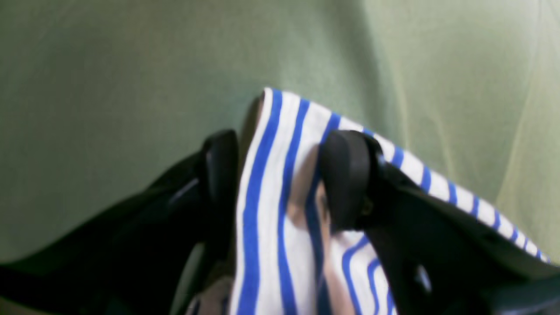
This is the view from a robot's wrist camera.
Between the point at [337, 199] and the point at [323, 217], what's closest to the camera? Format: JSON Answer: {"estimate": "point at [337, 199]"}
The point at [103, 90] and the point at [491, 215]: which one is nearer to the camera? Format: JSON Answer: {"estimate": "point at [103, 90]"}
The point at [485, 96] and the point at [76, 178]: which one is nearer to the camera? Format: JSON Answer: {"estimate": "point at [76, 178]"}
Between the point at [133, 93] and the point at [103, 90], how far is it (cm)? Format: JSON Answer: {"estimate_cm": 1.4}
Tell me how far it is between the point at [337, 199] and the point at [323, 217]. I need it in cm. Format: JSON Answer: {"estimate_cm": 2.5}
How far is the point at [133, 93] from me, looking through this camera (cm)? Format: JSON Answer: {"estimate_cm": 11.6}
In the actual world, the point at [76, 178] is how far from the point at [491, 215] (cm)? Format: JSON Answer: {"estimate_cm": 22.7}
